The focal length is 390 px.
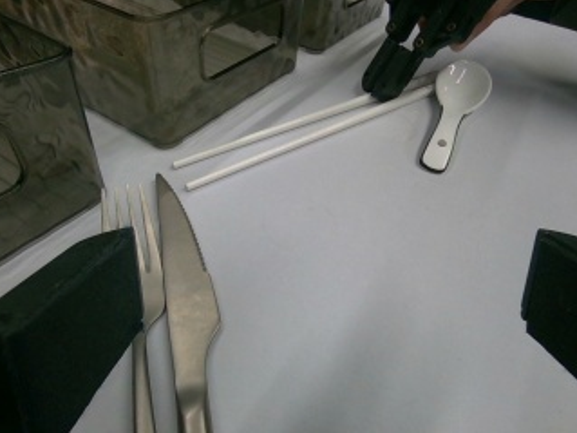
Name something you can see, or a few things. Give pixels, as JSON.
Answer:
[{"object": "fork", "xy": [141, 261]}]

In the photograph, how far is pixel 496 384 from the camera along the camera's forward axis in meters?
0.160

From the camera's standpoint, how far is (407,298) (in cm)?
18.5

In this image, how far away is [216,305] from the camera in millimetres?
171

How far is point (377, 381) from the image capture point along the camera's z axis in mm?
156

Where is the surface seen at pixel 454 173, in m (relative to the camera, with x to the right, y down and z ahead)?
(0.108, -0.028, 0.253)

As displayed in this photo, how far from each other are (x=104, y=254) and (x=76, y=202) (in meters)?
0.137

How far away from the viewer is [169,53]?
0.663 feet

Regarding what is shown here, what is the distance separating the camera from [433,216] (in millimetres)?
224

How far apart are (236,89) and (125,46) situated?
0.081 metres

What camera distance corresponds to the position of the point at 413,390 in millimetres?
155

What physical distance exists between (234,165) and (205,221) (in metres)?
0.044

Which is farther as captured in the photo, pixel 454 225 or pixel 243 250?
pixel 454 225

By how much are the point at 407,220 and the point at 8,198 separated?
191 millimetres

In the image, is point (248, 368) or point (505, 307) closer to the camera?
point (248, 368)

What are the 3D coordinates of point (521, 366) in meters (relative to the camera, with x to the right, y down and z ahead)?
(0.101, 0.065, 0.166)

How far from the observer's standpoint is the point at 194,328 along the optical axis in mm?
162

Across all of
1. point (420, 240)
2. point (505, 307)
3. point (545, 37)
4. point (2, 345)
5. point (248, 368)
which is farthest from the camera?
point (545, 37)
